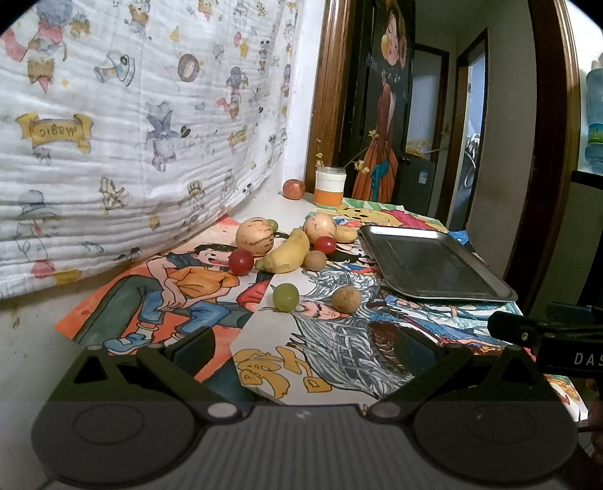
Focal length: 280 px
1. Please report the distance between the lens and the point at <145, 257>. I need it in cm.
28
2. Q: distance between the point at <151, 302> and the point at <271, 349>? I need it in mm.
127
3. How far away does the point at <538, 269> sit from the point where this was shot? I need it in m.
0.77
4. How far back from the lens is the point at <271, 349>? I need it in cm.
20
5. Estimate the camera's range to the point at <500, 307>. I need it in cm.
31
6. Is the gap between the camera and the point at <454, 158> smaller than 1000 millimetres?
No.
